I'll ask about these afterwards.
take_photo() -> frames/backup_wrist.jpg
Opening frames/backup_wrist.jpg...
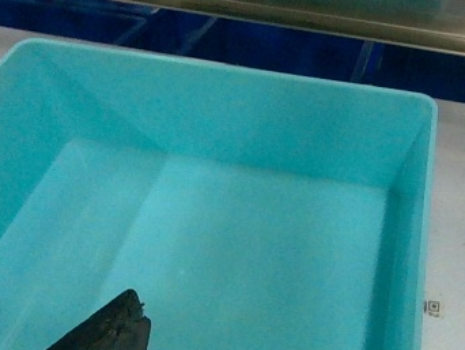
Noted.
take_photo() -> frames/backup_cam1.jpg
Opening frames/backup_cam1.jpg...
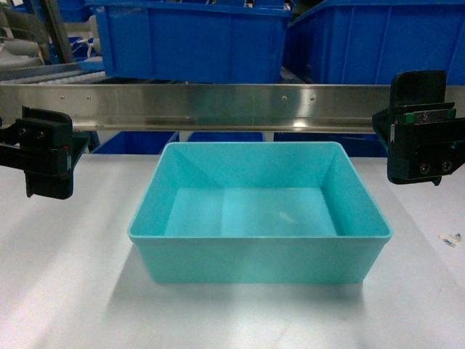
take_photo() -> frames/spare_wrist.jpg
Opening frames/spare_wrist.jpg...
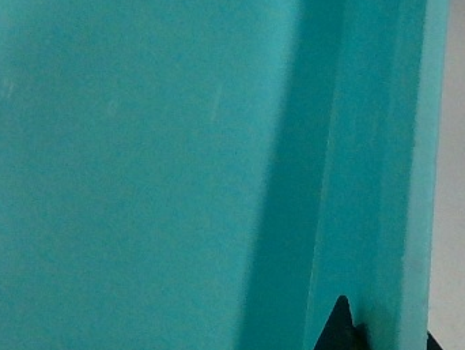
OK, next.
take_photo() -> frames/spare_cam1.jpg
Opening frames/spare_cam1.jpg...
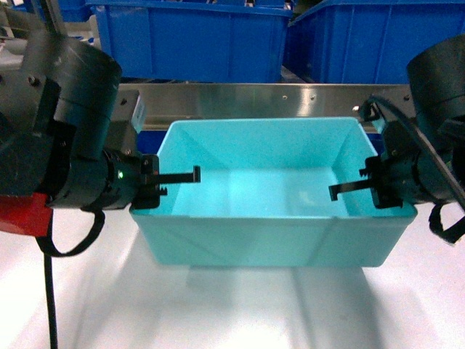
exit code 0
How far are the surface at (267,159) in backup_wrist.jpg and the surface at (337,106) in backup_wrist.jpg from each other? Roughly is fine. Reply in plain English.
Approximately 3 inches.
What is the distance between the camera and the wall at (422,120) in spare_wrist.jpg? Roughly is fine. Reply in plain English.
It's 3 inches away.
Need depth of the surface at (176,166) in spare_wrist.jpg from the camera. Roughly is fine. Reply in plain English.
It's roughly 7 inches from the lens.
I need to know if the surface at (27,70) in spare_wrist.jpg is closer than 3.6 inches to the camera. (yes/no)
No.
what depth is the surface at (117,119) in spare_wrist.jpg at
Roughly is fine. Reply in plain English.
About 8 inches from the camera.
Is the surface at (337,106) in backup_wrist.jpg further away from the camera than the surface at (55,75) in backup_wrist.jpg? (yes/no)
No.
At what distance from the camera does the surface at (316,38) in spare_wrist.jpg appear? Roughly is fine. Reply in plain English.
8 inches or so.
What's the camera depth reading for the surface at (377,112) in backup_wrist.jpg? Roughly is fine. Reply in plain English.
About 15 inches from the camera.
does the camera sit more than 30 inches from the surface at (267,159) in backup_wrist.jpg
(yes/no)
No.
